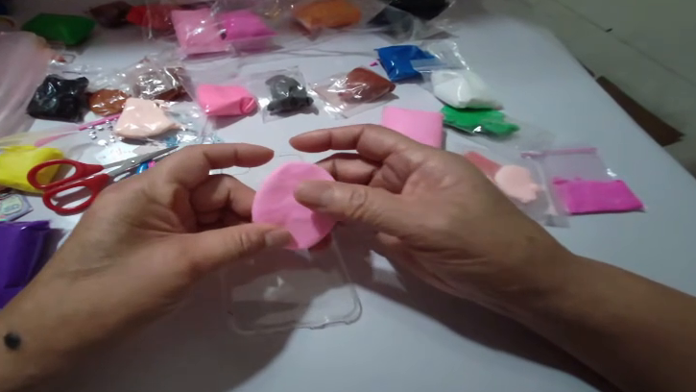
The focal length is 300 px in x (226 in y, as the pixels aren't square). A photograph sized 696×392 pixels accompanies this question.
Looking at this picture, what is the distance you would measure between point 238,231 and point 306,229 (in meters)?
0.035

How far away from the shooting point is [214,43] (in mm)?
273

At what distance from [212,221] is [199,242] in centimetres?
4.4

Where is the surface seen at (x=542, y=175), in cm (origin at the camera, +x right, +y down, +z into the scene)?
(13.2, -2.0, 26.3)

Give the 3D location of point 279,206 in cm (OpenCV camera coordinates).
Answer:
(-3.2, 0.7, 13.9)

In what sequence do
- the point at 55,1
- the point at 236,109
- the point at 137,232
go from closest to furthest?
the point at 137,232
the point at 236,109
the point at 55,1

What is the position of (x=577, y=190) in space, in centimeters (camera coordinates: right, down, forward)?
(15.7, -0.7, 27.4)

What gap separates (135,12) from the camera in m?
0.261

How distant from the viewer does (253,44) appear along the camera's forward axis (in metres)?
0.293

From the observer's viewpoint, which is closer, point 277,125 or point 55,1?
point 277,125

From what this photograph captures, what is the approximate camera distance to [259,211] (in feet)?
0.453

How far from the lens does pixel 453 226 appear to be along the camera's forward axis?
12.1 centimetres

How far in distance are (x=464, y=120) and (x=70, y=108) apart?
0.335 m

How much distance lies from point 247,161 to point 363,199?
6.4 cm

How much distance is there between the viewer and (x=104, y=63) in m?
0.253

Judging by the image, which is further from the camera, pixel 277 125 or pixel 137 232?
pixel 277 125

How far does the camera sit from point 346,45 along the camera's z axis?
329 mm

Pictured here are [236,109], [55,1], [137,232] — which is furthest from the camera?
[55,1]

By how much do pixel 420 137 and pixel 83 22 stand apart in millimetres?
383

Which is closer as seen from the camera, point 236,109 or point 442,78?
point 236,109

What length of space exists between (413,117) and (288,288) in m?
0.188

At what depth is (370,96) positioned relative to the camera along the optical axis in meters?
0.278

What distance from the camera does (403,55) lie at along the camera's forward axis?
311mm
